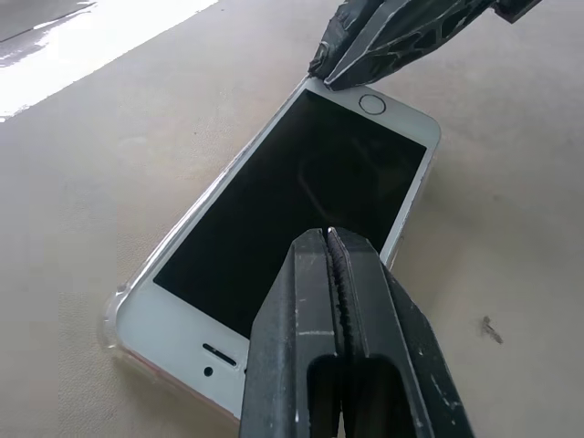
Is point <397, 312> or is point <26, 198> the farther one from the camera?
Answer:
Point <26, 198>.
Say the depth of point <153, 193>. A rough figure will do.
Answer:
11cm.
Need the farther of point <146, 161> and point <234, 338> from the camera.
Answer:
Point <146, 161>.
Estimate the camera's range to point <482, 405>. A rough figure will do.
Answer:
9cm.
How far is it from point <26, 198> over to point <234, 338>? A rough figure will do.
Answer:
7cm.
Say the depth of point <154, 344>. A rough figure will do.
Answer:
9cm.
